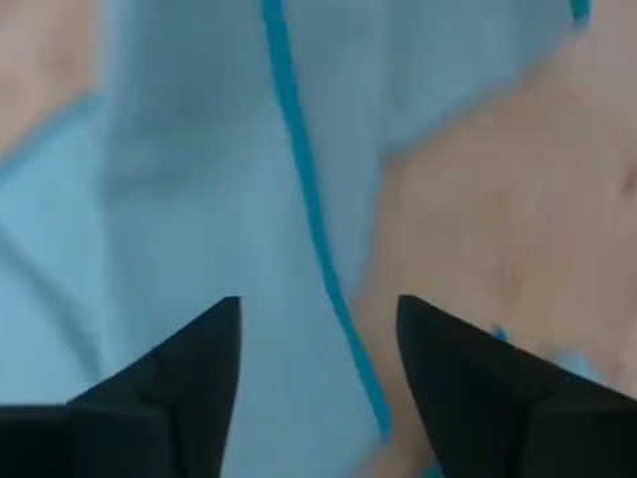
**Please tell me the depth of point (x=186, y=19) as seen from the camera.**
22.3 centimeters

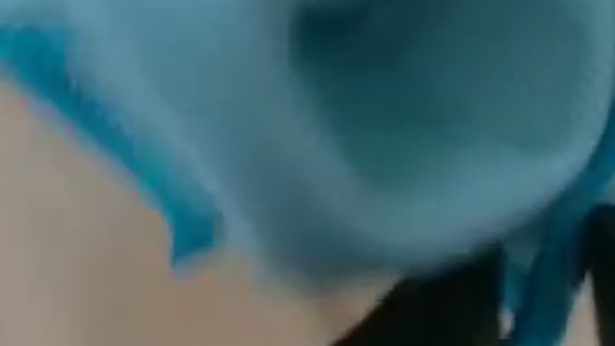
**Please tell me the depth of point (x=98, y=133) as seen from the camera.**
12.5 centimeters

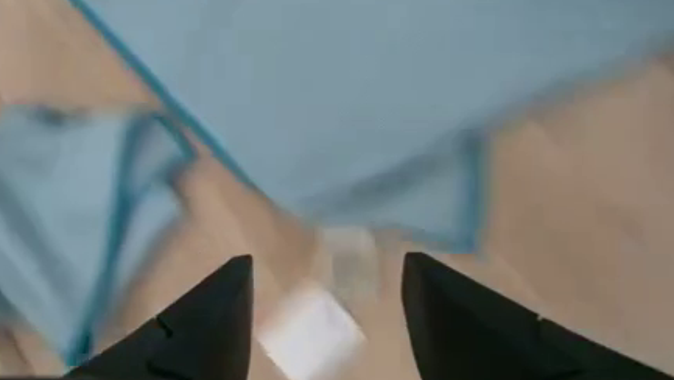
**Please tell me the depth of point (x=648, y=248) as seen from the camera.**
21.7 centimeters

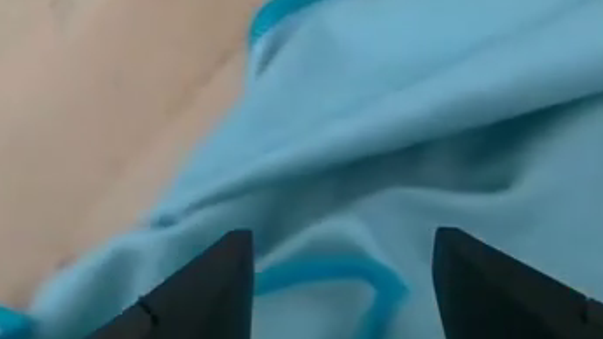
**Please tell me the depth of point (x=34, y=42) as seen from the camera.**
19.0 centimeters

